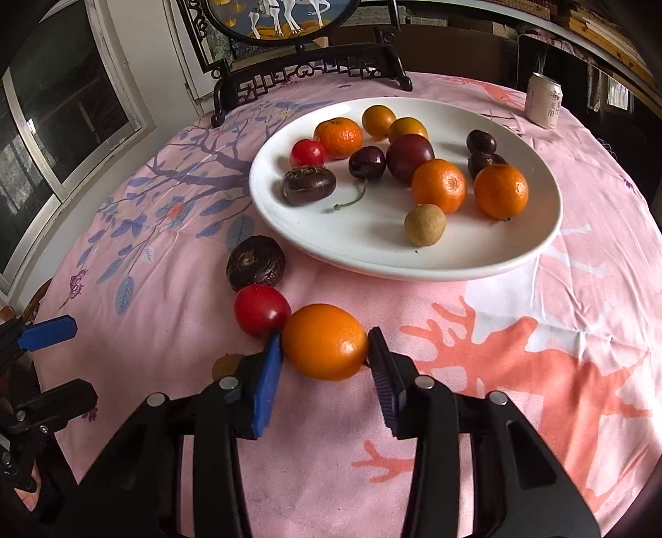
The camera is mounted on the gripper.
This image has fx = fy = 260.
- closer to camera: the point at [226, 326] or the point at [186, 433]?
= point at [186, 433]
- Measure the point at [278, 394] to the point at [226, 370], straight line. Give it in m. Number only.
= 0.03
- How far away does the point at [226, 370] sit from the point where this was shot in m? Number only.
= 0.11
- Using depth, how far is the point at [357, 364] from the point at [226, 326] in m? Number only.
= 0.09
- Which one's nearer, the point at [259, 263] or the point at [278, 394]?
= point at [278, 394]
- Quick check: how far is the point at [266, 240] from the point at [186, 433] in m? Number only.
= 0.12
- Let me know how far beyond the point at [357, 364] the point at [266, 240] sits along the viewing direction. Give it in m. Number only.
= 0.05
